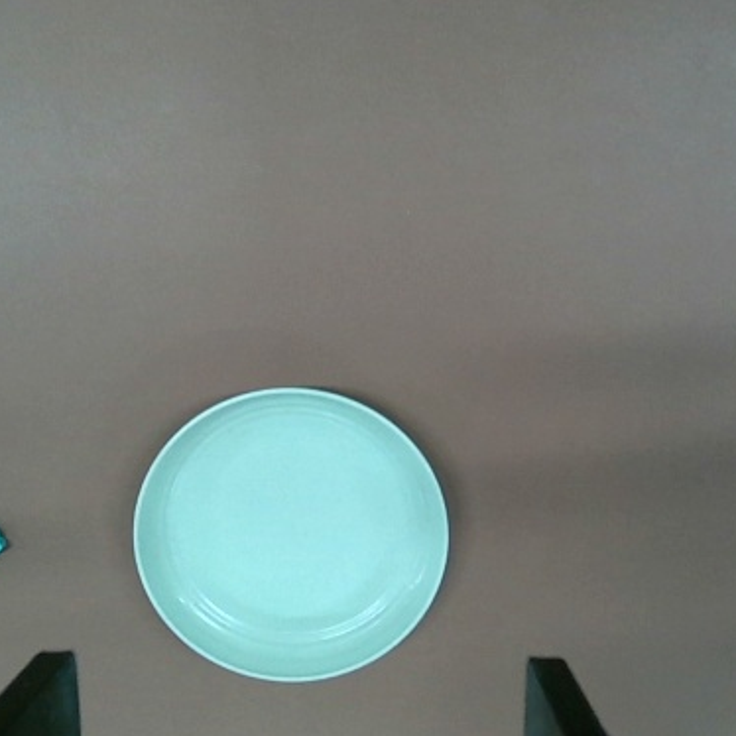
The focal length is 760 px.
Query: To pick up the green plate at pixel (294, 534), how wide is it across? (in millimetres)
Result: 199 mm
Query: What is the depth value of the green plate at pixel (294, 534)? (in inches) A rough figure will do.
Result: 20 in
